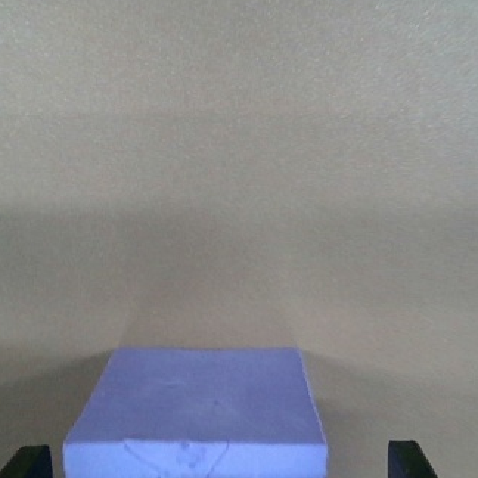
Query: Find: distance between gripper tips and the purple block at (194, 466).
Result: Around 4.3 cm, I'd say.
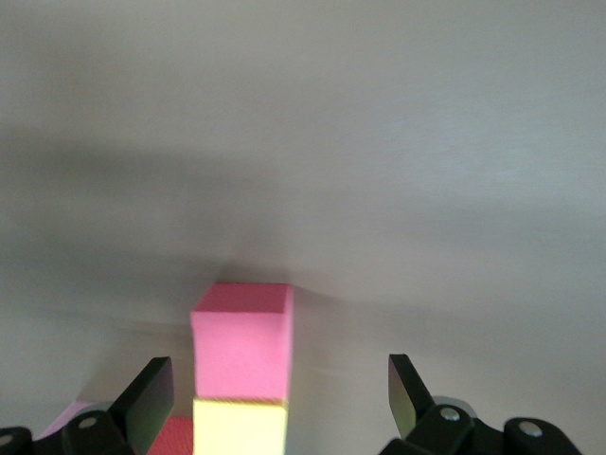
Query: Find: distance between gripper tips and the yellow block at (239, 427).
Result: Around 10.8 cm, I'd say.
